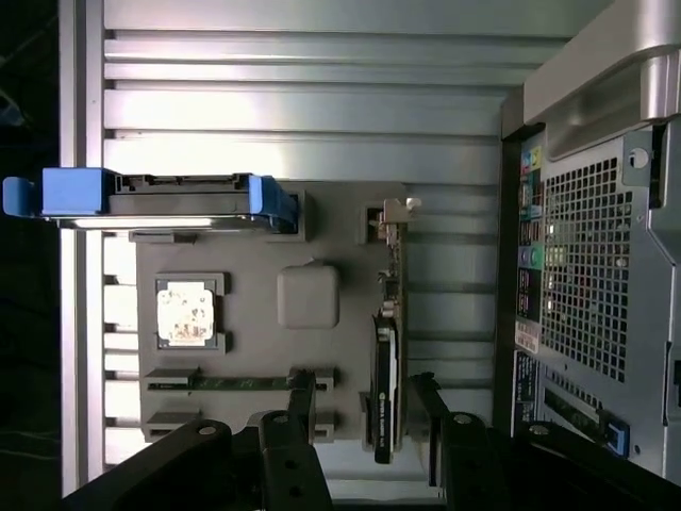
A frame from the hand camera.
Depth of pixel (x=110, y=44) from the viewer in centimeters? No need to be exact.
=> 34 centimetres
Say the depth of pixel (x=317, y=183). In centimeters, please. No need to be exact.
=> 34 centimetres
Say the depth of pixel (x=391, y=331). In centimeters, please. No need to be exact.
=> 26 centimetres
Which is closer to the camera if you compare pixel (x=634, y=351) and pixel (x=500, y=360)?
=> pixel (x=634, y=351)
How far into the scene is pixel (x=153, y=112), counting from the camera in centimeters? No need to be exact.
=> 34 centimetres
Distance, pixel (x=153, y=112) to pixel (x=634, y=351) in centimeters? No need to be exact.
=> 36 centimetres
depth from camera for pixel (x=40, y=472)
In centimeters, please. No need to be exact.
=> 125 centimetres
